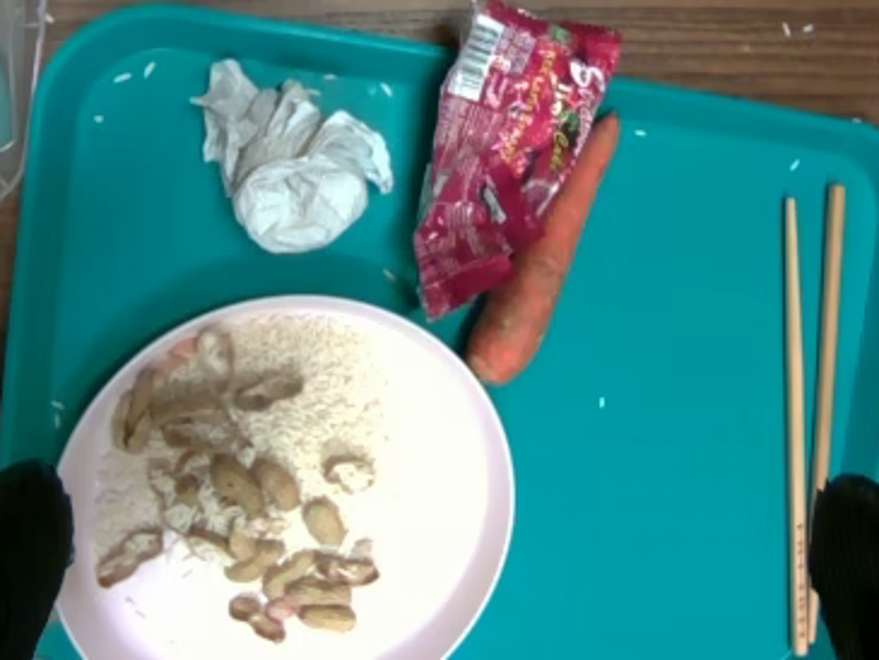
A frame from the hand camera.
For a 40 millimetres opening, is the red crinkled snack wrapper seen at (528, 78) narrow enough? No.
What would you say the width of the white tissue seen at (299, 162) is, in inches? About 2.8 inches across.
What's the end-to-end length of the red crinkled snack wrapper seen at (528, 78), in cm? My estimate is 12.8 centimetres.
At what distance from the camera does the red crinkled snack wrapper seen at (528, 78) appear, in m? The red crinkled snack wrapper seen at (528, 78) sits about 0.317 metres away.
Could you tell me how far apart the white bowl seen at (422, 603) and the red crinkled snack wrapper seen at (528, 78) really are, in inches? I'd say 9.2 inches.
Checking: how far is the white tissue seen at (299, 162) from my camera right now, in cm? It's about 29.8 centimetres away.
